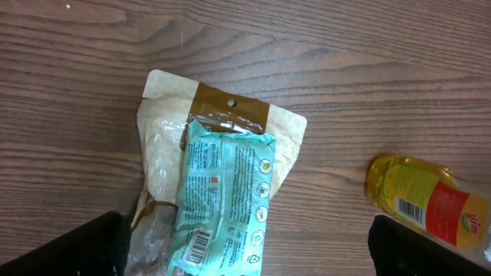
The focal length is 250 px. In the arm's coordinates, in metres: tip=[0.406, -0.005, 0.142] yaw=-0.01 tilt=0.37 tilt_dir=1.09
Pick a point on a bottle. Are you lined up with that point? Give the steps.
Bottle: pixel (429, 204)
Spot straight below the gripper: (221, 164)
Error right in the picture ≈ 0.167 m
Error up in the picture ≈ -0.030 m
Picture right, in the arm's axes = (cos(yaw), sin(yaw)) = (cos(-0.01), sin(-0.01)) = (1.000, -0.010)
Picture up, in the arm's axes = (-sin(yaw), cos(yaw)) = (0.010, 1.000)
Move = error right * picture right + error up * picture up = 0.167 * (1.000, -0.010) + (-0.030) * (0.010, 1.000) = (0.167, -0.032) m
New position = tip + move = (0.406, -0.005) + (0.167, -0.032) = (0.573, -0.037) m
Distance to move = sqrt(0.167^2 + (-0.032)^2) = 0.170 m
Lined up (within 0.02 m)? 0.170 >= 0.02, so no
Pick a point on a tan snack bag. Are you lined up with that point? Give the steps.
Tan snack bag: pixel (166, 145)
Spot straight below the gripper: (221, 164)
Error right in the picture ≈ -0.045 m
Error up in the picture ≈ 0.014 m
Picture right, in the arm's axes = (cos(yaw), sin(yaw)) = (cos(-0.01), sin(-0.01)) = (1.000, -0.010)
Picture up, in the arm's axes = (-sin(yaw), cos(yaw)) = (0.010, 1.000)
Move = error right * picture right + error up * picture up = -0.045 * (1.000, -0.010) + 0.014 * (0.010, 1.000) = (-0.045, 0.014) m
New position = tip + move = (0.406, -0.005) + (-0.045, 0.014) = (0.361, 0.009) m
Distance to move = sqrt((-0.045)^2 + 0.014^2) = 0.047 m
Lined up (within 0.02 m)? 0.047 >= 0.02, so no
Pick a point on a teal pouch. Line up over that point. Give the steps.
Teal pouch: pixel (226, 198)
Spot straight below the gripper: (221, 164)
Error right in the picture ≈ 0.003 m
Error up in the picture ≈ -0.027 m
Picture right, in the arm's axes = (cos(yaw), sin(yaw)) = (cos(-0.01), sin(-0.01)) = (1.000, -0.010)
Picture up, in the arm's axes = (-sin(yaw), cos(yaw)) = (0.010, 1.000)
Move = error right * picture right + error up * picture up = 0.003 * (1.000, -0.010) + (-0.027) * (0.010, 1.000) = (0.003, -0.027) m
New position = tip + move = (0.406, -0.005) + (0.003, -0.027) = (0.409, -0.032) m
Distance to move = sqrt(0.003^2 + (-0.027)^2) = 0.027 m
Lined up before the move (within 0.02 m)? 0.027 >= 0.02, so no
